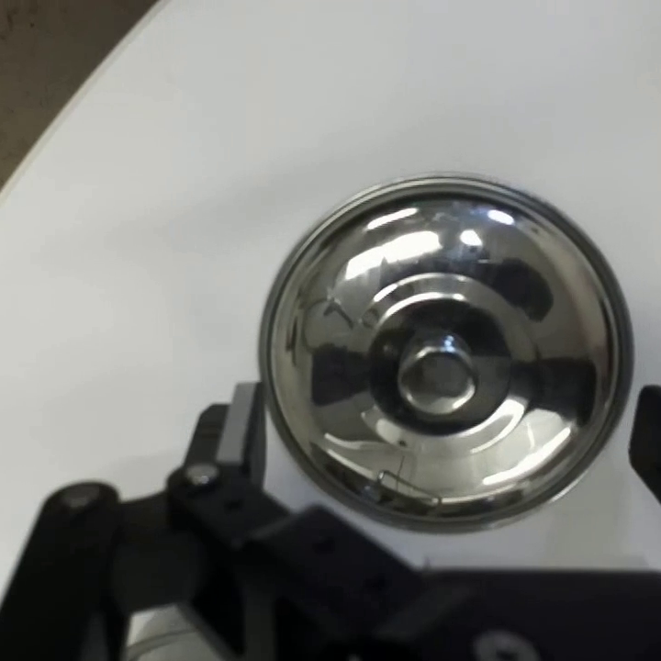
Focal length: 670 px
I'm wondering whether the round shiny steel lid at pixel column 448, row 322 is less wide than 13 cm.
yes
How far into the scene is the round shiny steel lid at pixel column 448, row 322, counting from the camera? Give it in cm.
It's about 17.6 cm away.
